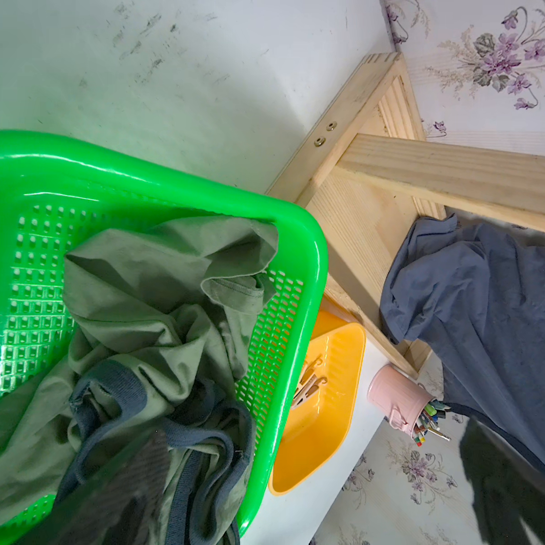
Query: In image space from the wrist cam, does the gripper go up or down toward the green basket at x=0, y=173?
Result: up
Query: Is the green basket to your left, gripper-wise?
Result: yes
